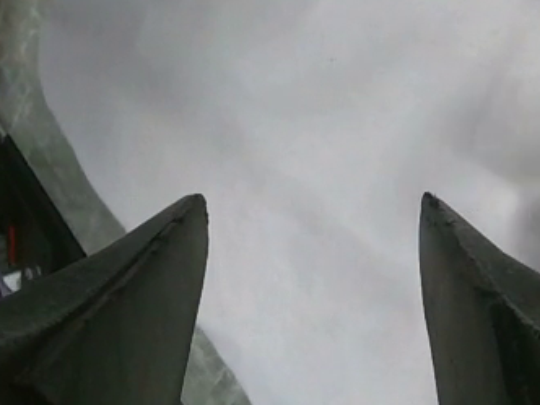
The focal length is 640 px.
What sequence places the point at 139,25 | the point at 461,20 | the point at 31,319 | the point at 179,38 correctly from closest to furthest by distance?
the point at 31,319 < the point at 461,20 < the point at 179,38 < the point at 139,25

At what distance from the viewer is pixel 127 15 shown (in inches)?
11.64

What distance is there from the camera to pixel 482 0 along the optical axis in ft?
0.519

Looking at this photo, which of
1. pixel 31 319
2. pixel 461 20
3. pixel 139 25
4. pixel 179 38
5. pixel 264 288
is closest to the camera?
pixel 31 319

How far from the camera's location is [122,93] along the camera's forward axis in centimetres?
30.9

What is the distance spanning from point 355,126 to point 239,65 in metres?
0.061

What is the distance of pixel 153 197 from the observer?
298 mm

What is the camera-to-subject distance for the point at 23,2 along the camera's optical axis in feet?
1.469

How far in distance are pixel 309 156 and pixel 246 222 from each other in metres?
0.042

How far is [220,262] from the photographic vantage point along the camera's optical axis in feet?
0.867

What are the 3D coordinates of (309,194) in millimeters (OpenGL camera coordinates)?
(14, 3, -228)

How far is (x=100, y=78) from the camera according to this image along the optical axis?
0.323 m

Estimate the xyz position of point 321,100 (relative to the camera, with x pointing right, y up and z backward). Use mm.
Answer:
(18, 35, -216)

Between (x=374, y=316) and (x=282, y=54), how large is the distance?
95 millimetres

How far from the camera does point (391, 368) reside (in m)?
0.204

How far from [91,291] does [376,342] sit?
5.25 inches

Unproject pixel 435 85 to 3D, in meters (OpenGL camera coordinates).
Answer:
(0.047, 0.033, -0.178)

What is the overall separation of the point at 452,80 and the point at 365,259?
0.224 ft

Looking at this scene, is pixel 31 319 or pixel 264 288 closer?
pixel 31 319

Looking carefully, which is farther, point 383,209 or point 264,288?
point 264,288

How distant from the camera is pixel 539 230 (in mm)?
159

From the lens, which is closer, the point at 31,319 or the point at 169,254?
the point at 31,319

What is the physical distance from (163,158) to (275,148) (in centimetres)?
7.2
